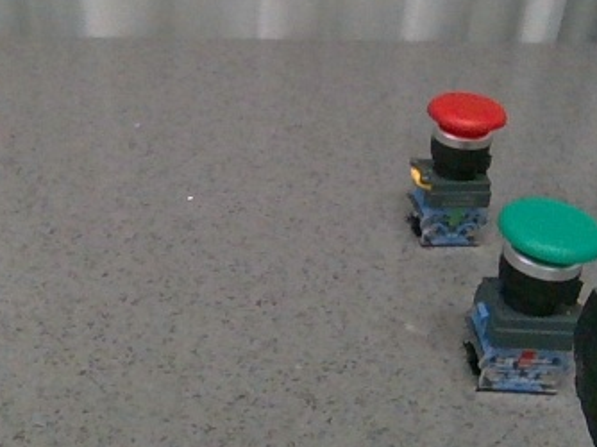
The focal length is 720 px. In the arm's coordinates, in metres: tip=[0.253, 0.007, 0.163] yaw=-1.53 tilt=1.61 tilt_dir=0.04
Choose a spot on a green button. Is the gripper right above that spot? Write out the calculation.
Green button: at (535, 292)
Spot straight below the gripper: below the picture
Gap right in the picture ≈ 0.120 m
Gap up in the picture ≈ 0.136 m
Picture right, in the arm's axes = (cos(yaw), sin(yaw)) = (cos(-1.53), sin(-1.53)) = (0.041, -0.999)
Picture up, in the arm's axes = (-sin(yaw), cos(yaw)) = (0.999, 0.041)
Move = gap right · picture right + gap up · picture up = 0.120 · (0.041, -0.999) + 0.136 · (0.999, 0.041) = (0.141, -0.114) m
Target = tip + move = (0.253, 0.007) + (0.141, -0.114) = (0.394, -0.107) m
Length of the move = √(0.141² + (-0.114)²) = 0.181 m
Lined up (within 0.02 m)? 0.181 ≥ 0.02, so no
